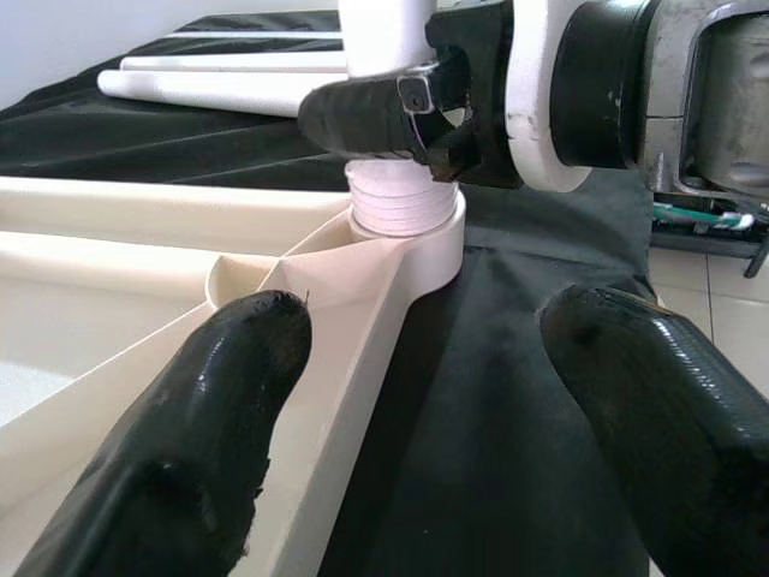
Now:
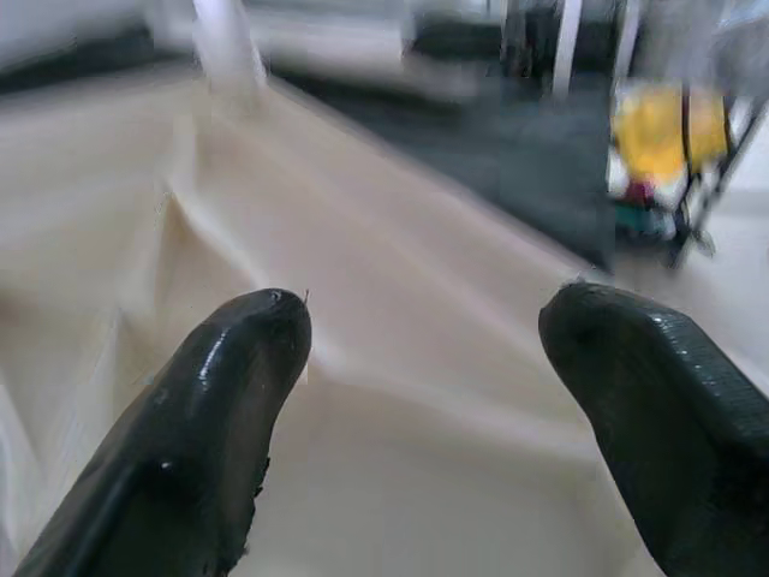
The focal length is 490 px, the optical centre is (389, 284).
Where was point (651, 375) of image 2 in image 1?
on the gripper
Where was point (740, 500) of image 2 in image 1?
on the gripper
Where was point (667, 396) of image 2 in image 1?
on the gripper
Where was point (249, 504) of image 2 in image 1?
on the gripper
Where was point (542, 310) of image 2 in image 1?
on the gripper
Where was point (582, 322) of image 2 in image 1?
on the gripper
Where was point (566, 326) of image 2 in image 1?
on the gripper
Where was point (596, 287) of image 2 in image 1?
on the gripper
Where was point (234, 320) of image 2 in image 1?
on the gripper
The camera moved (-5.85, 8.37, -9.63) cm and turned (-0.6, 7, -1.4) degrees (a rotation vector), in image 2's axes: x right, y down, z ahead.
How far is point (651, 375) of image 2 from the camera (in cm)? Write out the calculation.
In image 1: it moves with the camera, so can't triangulate
Estimated depth ≈ 6.9 cm
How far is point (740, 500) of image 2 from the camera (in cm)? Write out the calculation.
In image 1: it moves with the camera, so can't triangulate
Estimated depth ≈ 5.6 cm
